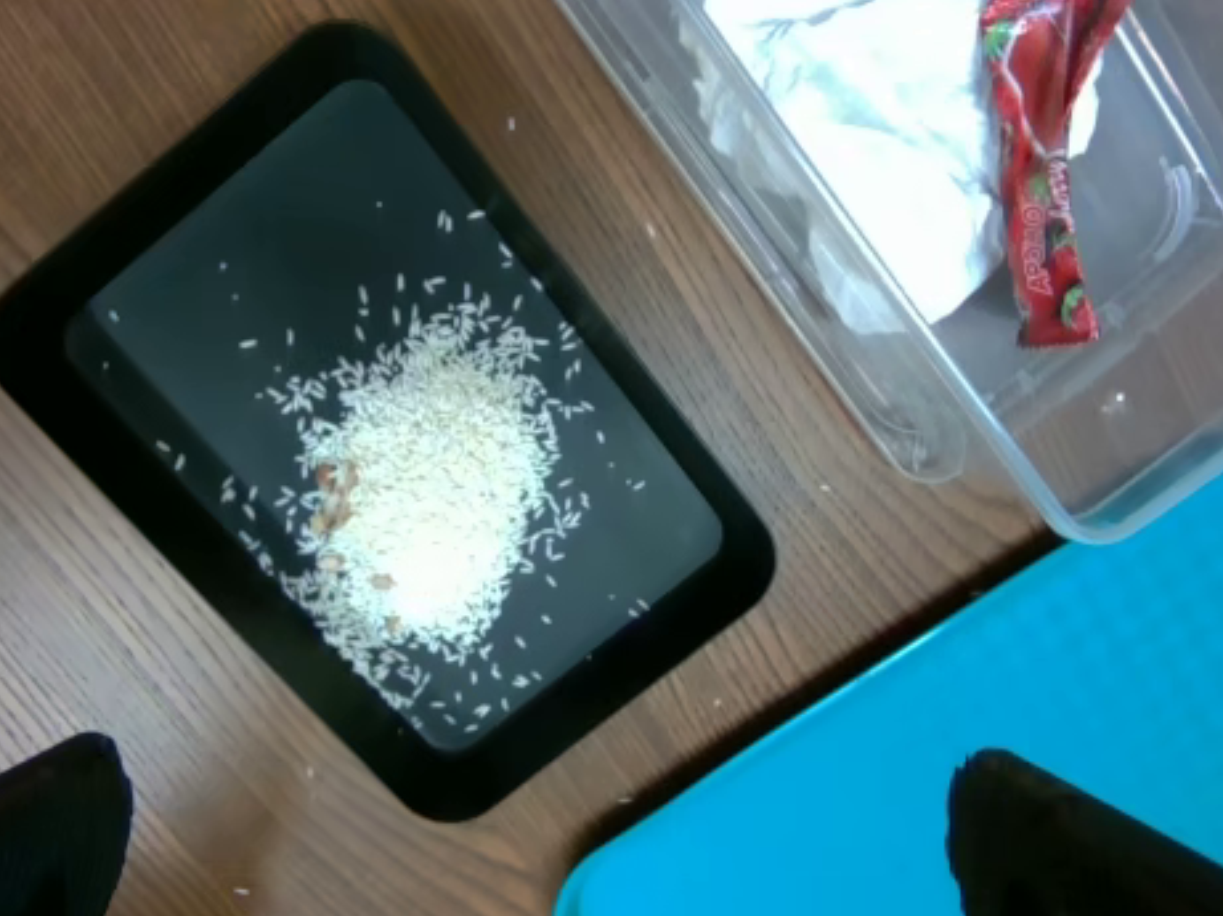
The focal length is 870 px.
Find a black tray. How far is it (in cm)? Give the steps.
Position in the image: (232, 250)
Endpoints: (156, 166), (620, 705)
Size in the image = sqrt((620 - 156)**2 + (705 - 166)**2) = 711 px
Physical size ~ 29.6 cm
Depth = focal length * physical size / size in the image = 870 * 29.6 / 711 = 36.2 cm
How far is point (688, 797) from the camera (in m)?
0.402
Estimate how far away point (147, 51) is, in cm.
32.6
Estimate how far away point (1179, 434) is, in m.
0.390
